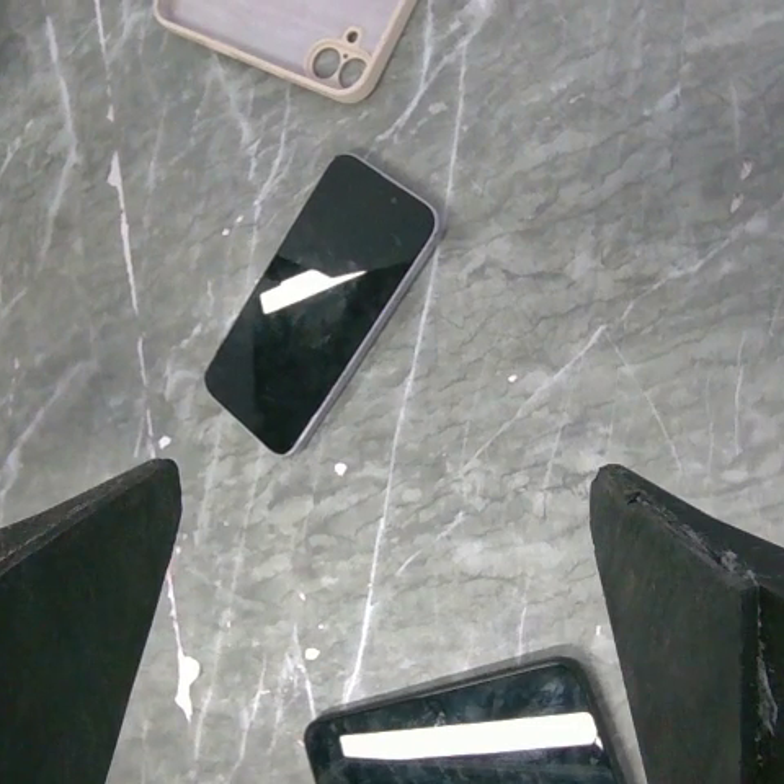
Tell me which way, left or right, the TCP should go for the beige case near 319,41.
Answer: Left, that's it.
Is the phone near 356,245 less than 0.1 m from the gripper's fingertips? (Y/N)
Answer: N.
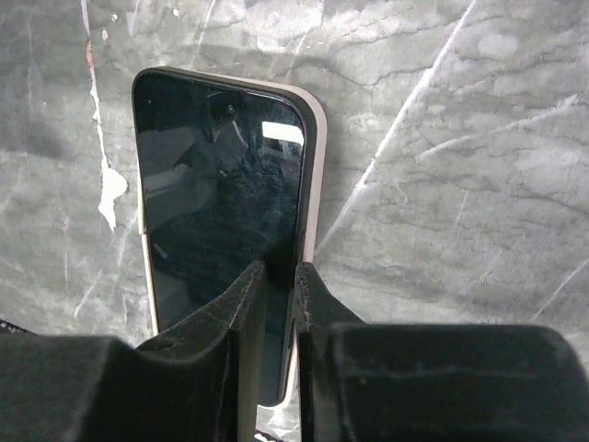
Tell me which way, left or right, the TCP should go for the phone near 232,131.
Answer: Left, that's it.
